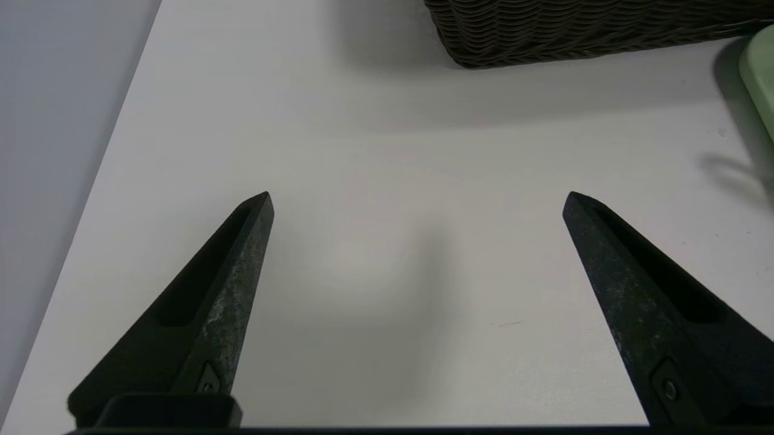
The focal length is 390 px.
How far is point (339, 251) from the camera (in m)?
0.23
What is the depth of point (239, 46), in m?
0.32
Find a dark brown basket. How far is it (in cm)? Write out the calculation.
Position in the image: (496, 32)
Endpoints: (439, 33), (748, 33)
Apparent size = 748 − 439 = 309 px
Physical size ≈ 19.3 cm
Distance from the camera = focal length × physical size ÷ apparent size = 390 × 19.3 ÷ 309 = 24.4 cm
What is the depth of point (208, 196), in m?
0.26
